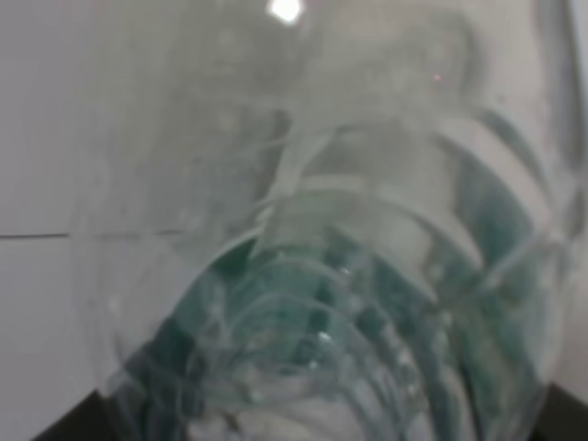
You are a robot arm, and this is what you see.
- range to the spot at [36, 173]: 35.8 centimetres.
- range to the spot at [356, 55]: 31.0 centimetres.
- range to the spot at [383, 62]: 30.8 centimetres.
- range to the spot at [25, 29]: 32.6 centimetres.
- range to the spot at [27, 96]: 34.6 centimetres.
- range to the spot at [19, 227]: 36.6 centimetres.
